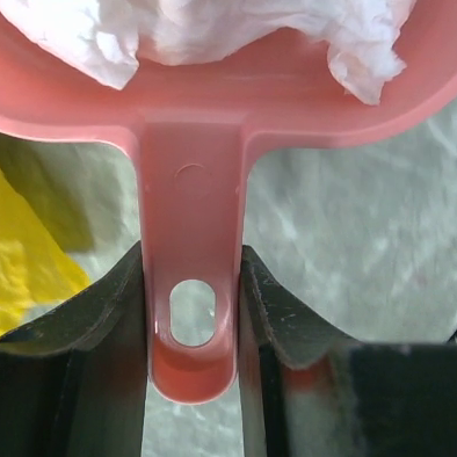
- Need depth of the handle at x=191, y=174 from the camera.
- Around 4 inches
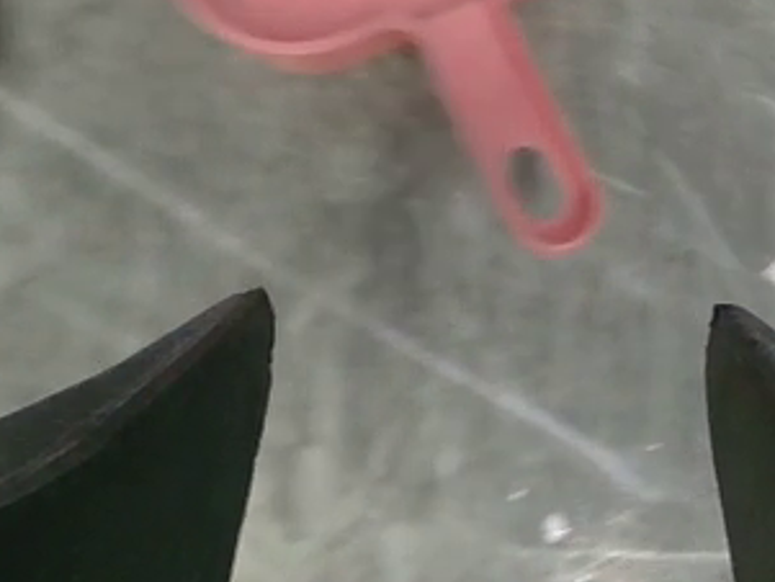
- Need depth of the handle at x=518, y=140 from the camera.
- Around 11 inches
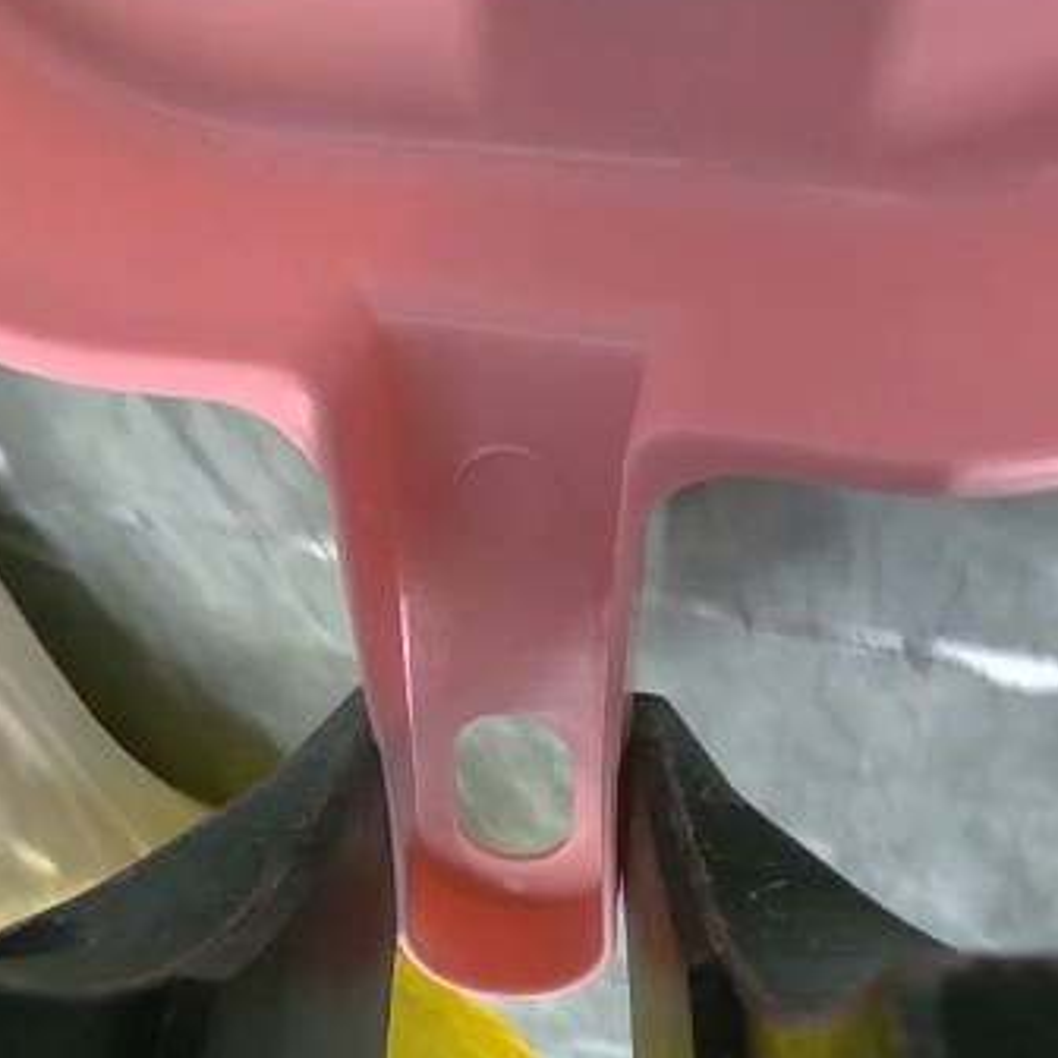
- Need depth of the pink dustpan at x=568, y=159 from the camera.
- Around 4 inches
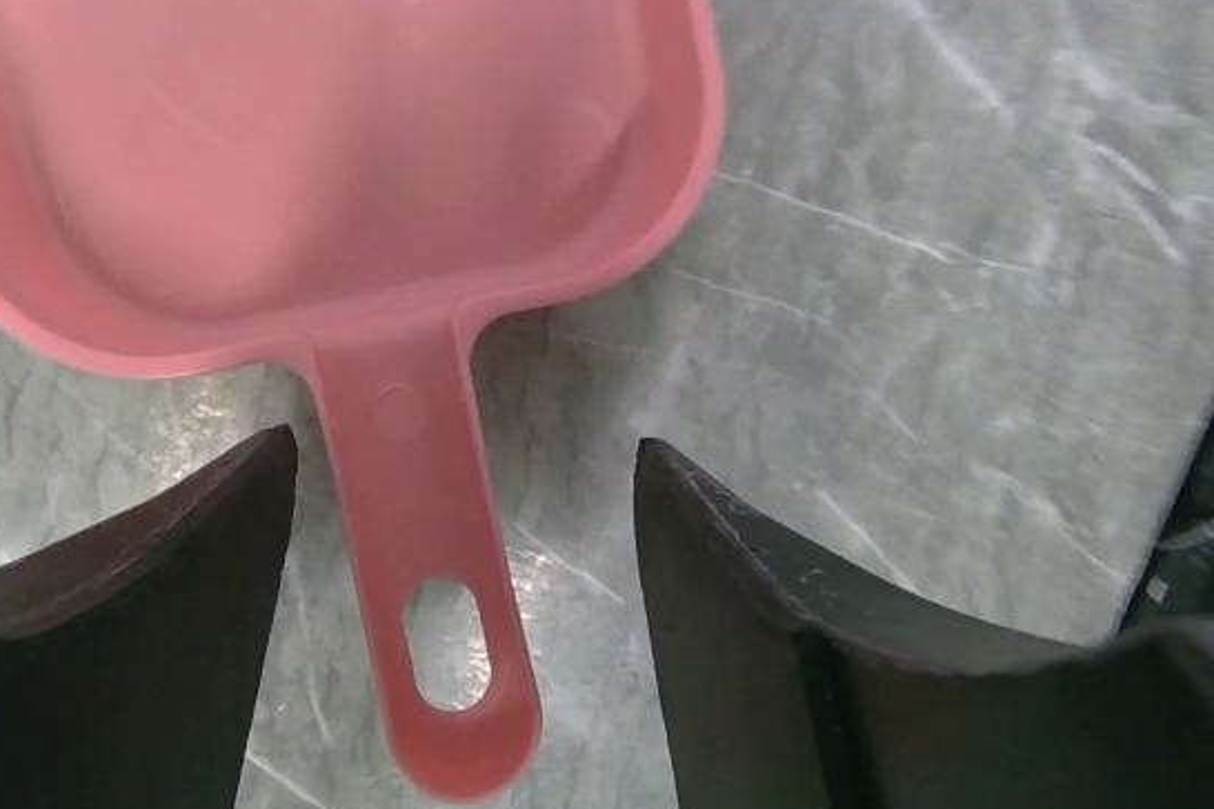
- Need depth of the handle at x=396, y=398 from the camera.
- Around 6 inches
